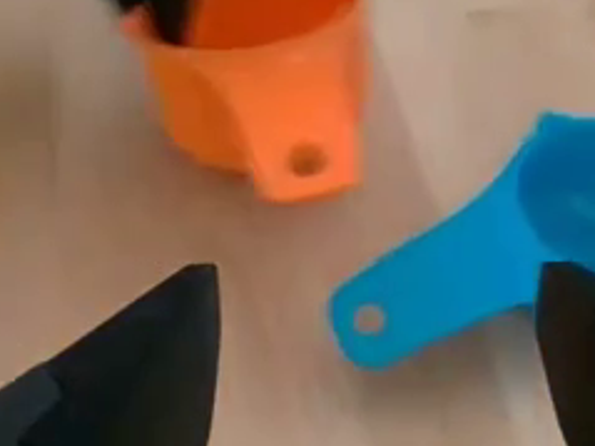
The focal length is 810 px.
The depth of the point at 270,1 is 313mm.
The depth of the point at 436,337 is 235mm.
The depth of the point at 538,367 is 269mm.
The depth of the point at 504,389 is 264mm.
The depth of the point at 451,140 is 321mm.
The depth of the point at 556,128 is 279mm.
